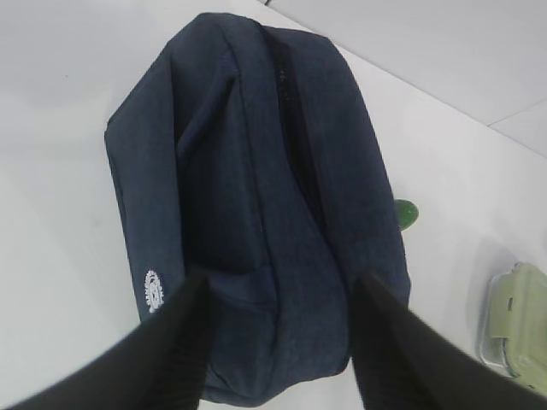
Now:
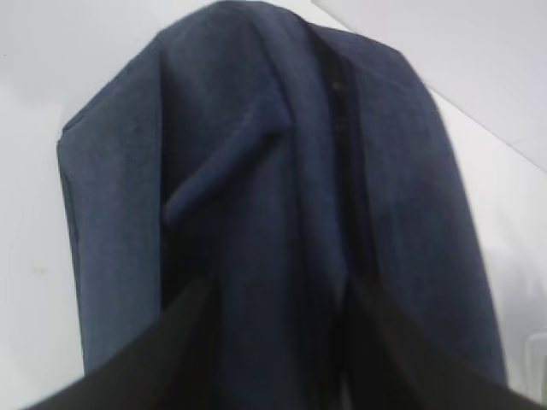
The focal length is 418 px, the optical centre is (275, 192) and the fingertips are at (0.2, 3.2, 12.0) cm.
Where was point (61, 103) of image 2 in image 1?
[104, 106]
